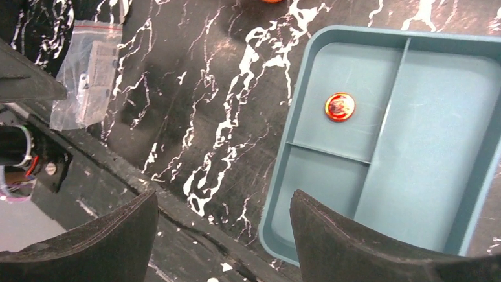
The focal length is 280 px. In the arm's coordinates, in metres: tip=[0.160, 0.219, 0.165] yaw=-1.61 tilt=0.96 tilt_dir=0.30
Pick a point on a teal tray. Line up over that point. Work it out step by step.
Teal tray: at (425, 149)
Where the gripper would land: (288, 178)
Offset right in the picture ≈ 0.118 m
Offset up in the picture ≈ 0.027 m
Picture right, in the arm's axes = (cos(yaw), sin(yaw)) = (cos(-1.61), sin(-1.61)) = (-0.039, -0.999)
Picture up, in the arm's axes = (-sin(yaw), cos(yaw)) = (0.999, -0.039)
Move = offset right · picture right + offset up · picture up = 0.118 · (-0.039, -0.999) + 0.027 · (0.999, -0.039) = (0.022, -0.119) m
Goal = tip + move = (0.160, 0.219) + (0.022, -0.119) = (0.182, 0.100) m
Length of the move = √(0.022² + (-0.119)²) = 0.121 m
Lined up already (within 0.02 m)? 0.121 ≥ 0.02, so no
